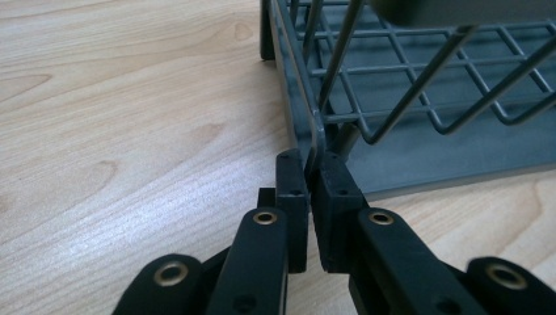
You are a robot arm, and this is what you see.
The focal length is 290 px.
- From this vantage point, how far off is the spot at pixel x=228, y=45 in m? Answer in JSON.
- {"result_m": 0.167}
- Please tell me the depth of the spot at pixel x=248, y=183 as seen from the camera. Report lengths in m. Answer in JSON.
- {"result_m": 0.130}
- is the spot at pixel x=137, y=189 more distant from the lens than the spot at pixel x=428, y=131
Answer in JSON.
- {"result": false}
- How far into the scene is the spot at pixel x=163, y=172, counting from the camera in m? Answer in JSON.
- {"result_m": 0.128}
